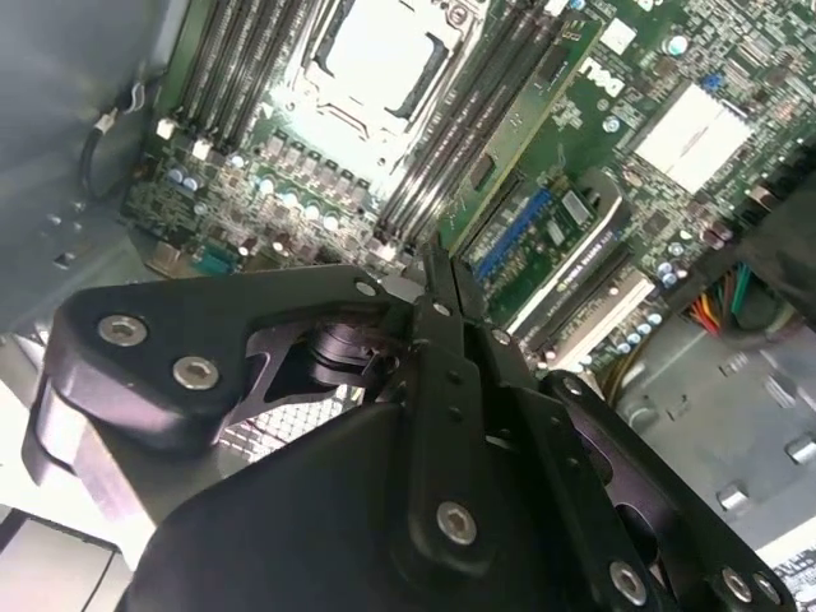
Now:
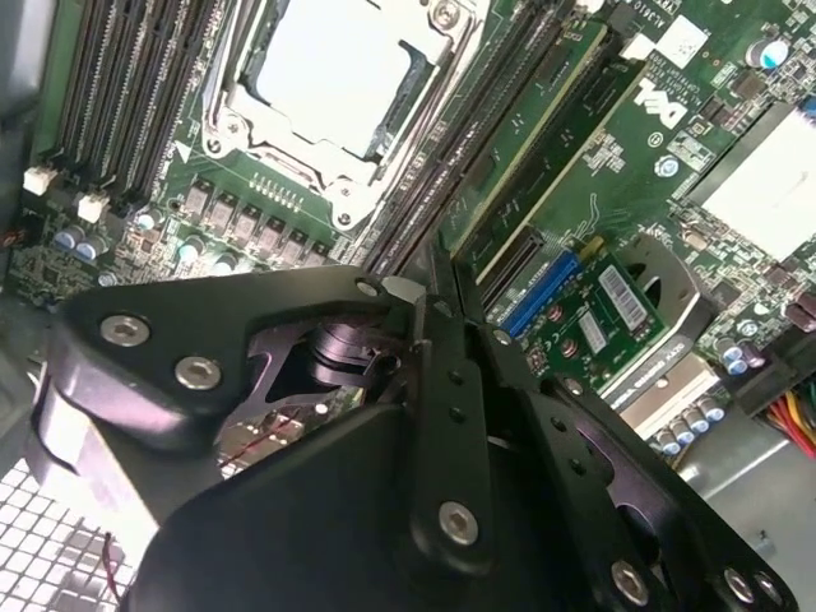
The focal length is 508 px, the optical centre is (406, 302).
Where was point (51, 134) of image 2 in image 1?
[175, 96]
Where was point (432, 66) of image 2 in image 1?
[448, 51]
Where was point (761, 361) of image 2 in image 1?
[685, 273]
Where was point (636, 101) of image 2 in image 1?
[589, 77]
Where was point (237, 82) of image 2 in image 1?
[312, 59]
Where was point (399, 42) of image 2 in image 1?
[426, 34]
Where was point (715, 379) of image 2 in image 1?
[652, 286]
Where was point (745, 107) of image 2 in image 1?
[663, 82]
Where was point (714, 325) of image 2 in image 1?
[652, 248]
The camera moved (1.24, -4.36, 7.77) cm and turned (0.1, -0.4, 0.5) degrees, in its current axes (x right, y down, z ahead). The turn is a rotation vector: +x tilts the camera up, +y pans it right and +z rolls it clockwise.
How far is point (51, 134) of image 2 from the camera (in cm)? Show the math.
Same point in image 1: (175, 96)
Lens distortion: small
Corrected for the turn = (175, 96) rotated by (-0.1, 0.4, -0.5) degrees = (178, 100)
Shift in x = 178 - 51 = 127 px
Pixels from centre = 178 - 406 = -228 px
Depth = (focal length · move right - pixels from centre · move ahead) / shift = (508 · 1.24 - (-228) · 7.77) / 127 = (629.92 - (-1771.56)) / 127 = 2401.48 / 127 = 18.9 cm
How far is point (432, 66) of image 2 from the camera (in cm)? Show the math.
Same point in image 1: (448, 51)
Lens distortion: small
Corrected for the turn = (448, 51) rotated by (-0.1, 0.4, -0.5) degrees = (449, 52)
Shift in x = 449 - 432 = 17 px
Pixels from centre = 449 - 406 = 43 px
Depth = (focal length · move right - pixels from centre · move ahead) / shift = (508 · 1.24 - 43 · 7.77) / 17 = (629.92 - 334.11) / 17 = 295.81 / 17 = 17.4 cm
